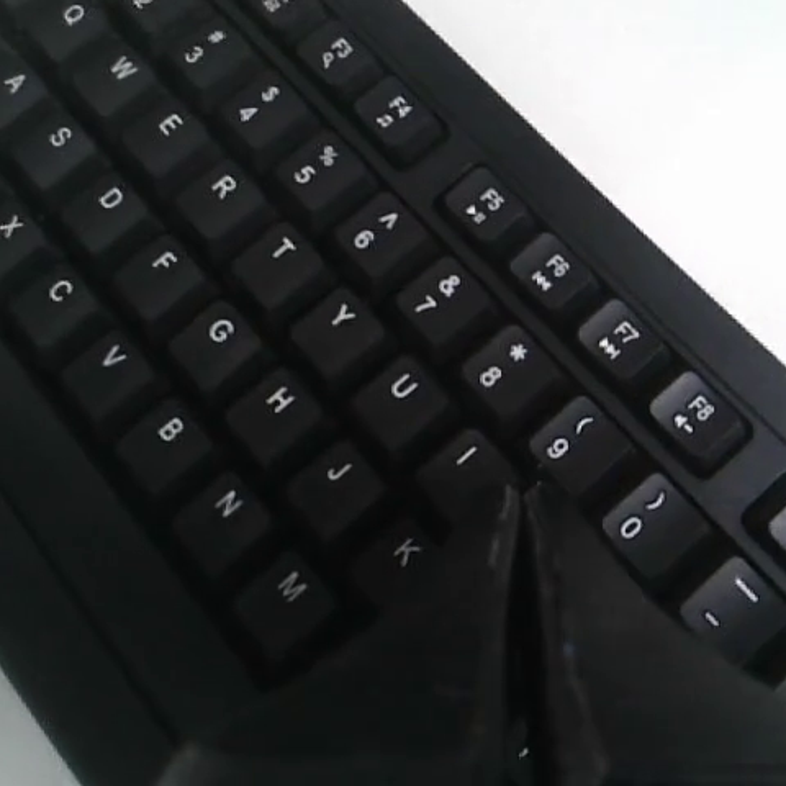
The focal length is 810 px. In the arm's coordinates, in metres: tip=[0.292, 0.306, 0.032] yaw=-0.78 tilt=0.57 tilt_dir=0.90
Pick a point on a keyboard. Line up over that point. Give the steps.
Keyboard: pixel (287, 295)
Where the gripper would land: (524, 579)
Gap right in the image ~ -0.047 m
Gap up in the image ~ 0.053 m
Image right, in the arm's axes = (cos(yaw), sin(yaw)) = (cos(-0.78), sin(-0.78)) = (0.711, -0.703)
Image up, in the arm's axes = (-sin(yaw), cos(yaw)) = (0.703, 0.711)
Move = gap right * image right + gap up * image up = -0.047 * (0.711, -0.703) + 0.053 * (0.703, 0.711) = (0.004, 0.071) m
Target = tip + move = (0.292, 0.306) + (0.004, 0.071) = (0.296, 0.377) m
Length of the move = sqrt(0.004**2 + 0.071**2) = 0.071 m
Lined up before the move (within 0.02 m)? 0.071 >= 0.02, so no
